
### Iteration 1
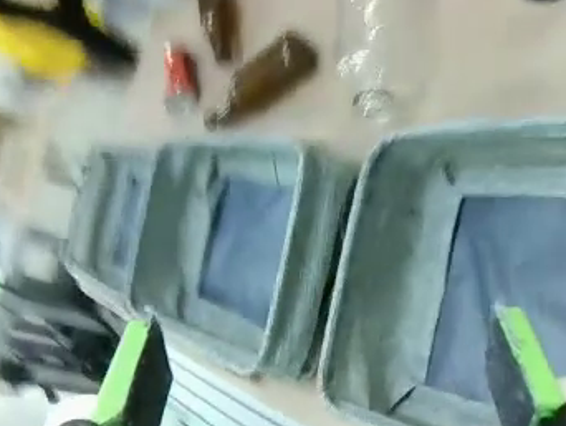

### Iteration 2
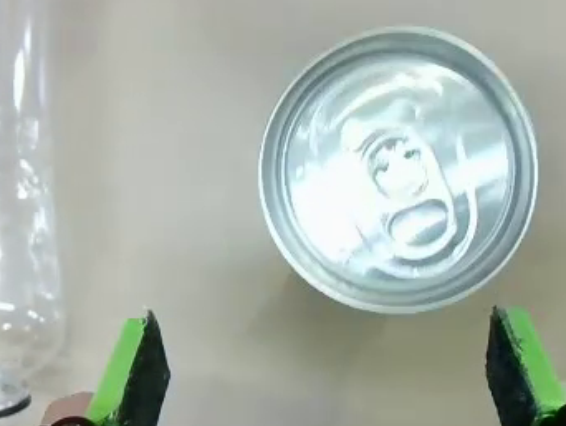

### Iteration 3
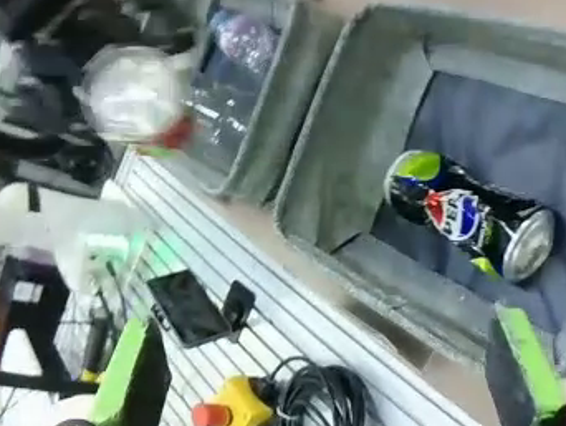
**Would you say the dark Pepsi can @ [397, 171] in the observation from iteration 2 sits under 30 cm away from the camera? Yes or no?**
yes

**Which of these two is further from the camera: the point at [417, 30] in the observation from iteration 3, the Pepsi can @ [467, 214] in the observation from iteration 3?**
the point at [417, 30] in the observation from iteration 3

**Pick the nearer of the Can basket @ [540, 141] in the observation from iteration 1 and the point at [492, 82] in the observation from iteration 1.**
the Can basket @ [540, 141] in the observation from iteration 1

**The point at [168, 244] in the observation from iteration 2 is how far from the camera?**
about 25.8 cm

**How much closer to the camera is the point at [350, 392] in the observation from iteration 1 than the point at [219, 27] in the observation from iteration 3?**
26.6 cm

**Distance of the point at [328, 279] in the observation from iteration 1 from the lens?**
about 56.4 cm

